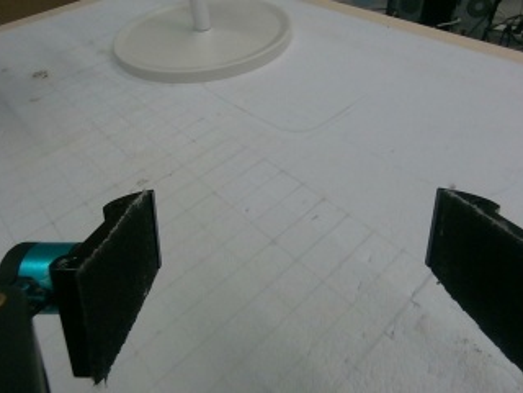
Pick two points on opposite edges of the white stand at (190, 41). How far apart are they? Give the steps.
True span ≈ 20.0 cm
Opposite edges: (115, 41), (288, 41)
Apparent span = 288 − 115 = 173 px
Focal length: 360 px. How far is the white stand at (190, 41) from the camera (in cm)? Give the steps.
Distance from the camera = focal length × true span / apparent span = 360 × 20.0 / 173 = 41.6 cm
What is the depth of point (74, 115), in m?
0.327
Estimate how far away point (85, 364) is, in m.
0.066
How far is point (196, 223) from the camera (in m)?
0.228
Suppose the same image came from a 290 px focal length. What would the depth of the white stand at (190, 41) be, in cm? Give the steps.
Distance from the camera = focal length × true span / apparent span = 290 × 20.0 / 173 = 33.5 cm
